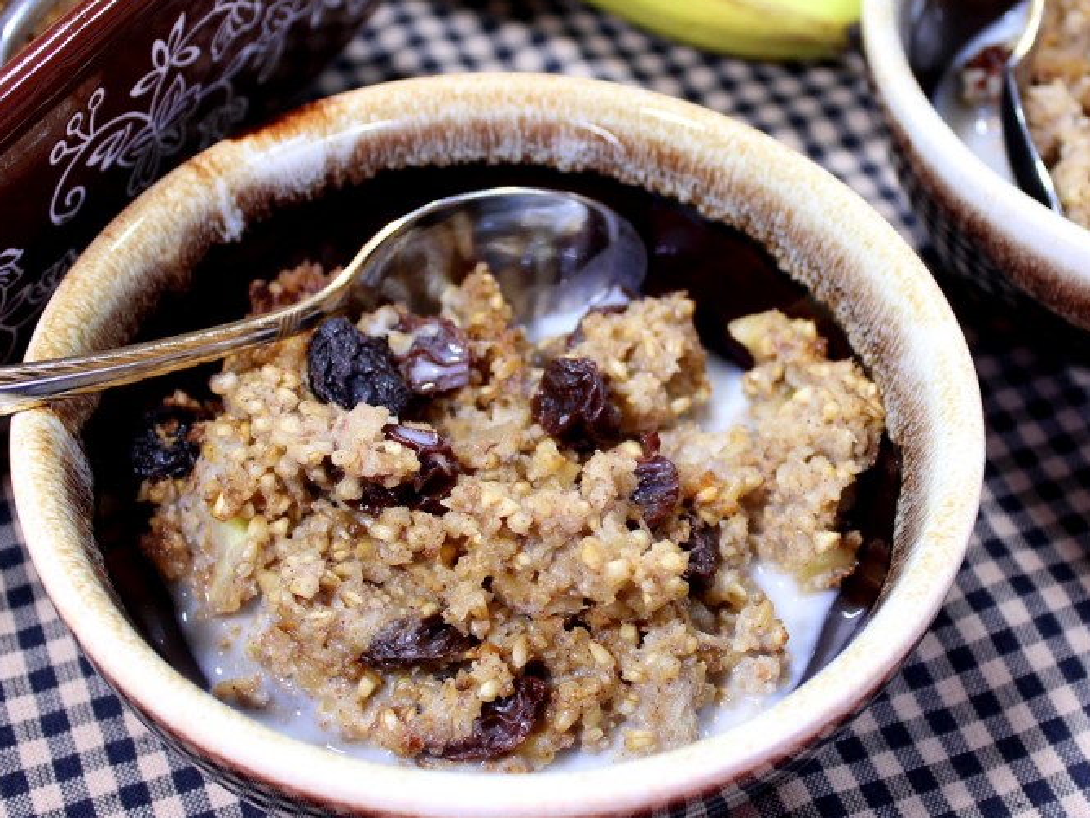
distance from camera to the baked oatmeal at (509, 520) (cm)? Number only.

29.6

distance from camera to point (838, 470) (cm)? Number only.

31.6

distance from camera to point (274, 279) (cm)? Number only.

33.8

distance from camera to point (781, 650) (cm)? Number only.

30.5

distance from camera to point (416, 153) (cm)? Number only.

34.1

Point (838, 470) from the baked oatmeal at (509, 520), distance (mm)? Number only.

49

